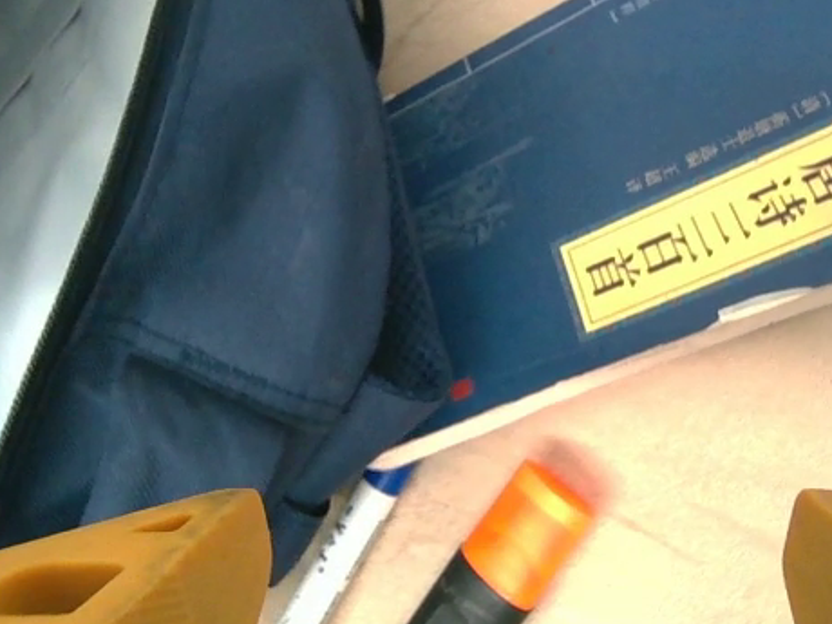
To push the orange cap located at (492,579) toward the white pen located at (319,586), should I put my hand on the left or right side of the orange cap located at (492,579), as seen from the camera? right
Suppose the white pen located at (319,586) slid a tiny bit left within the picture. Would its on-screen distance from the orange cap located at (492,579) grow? yes
